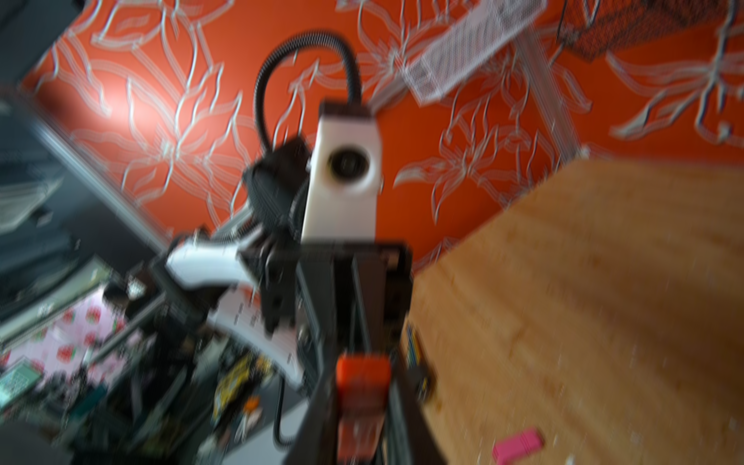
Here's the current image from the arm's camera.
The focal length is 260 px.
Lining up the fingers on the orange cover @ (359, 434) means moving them 2 mm to the left and 7 mm down.
